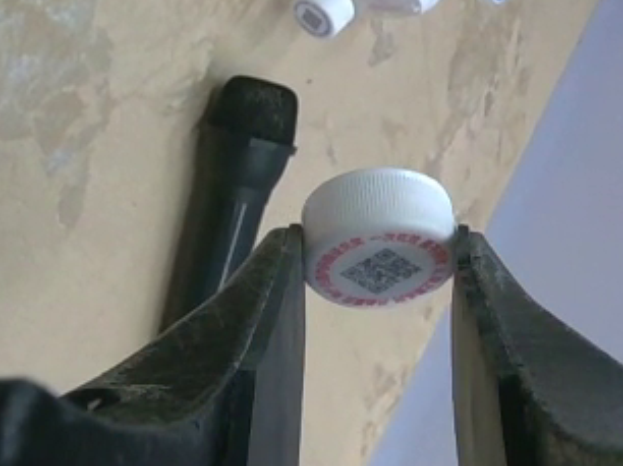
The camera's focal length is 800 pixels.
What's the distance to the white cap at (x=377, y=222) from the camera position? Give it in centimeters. The range from the camera to the white cap at (x=377, y=222) is 13.5cm.
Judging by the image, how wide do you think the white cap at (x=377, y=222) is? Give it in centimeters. In reality, the white cap at (x=377, y=222) is 2.6cm wide.
